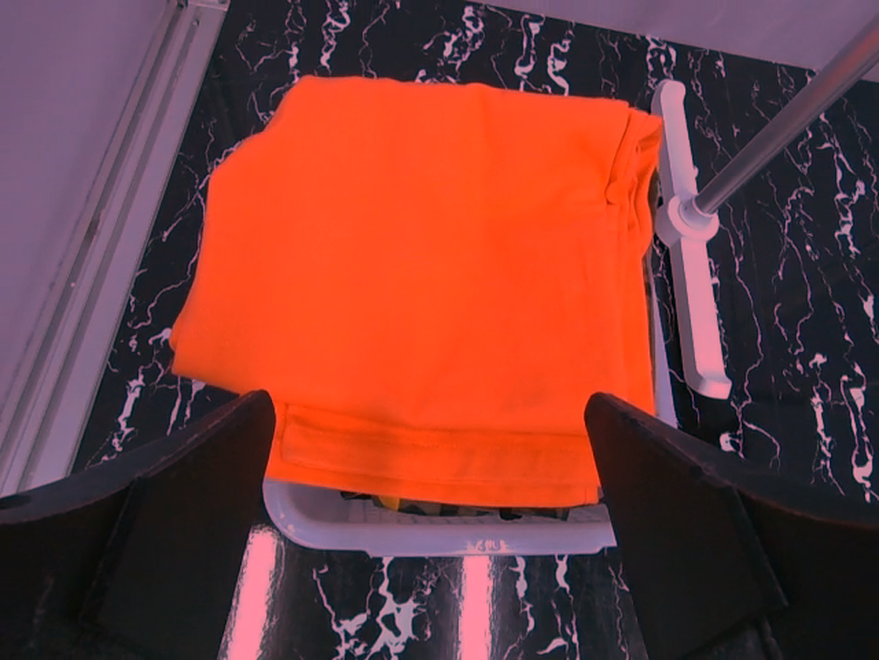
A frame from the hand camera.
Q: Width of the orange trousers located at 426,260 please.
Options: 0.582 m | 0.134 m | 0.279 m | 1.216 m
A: 0.279 m
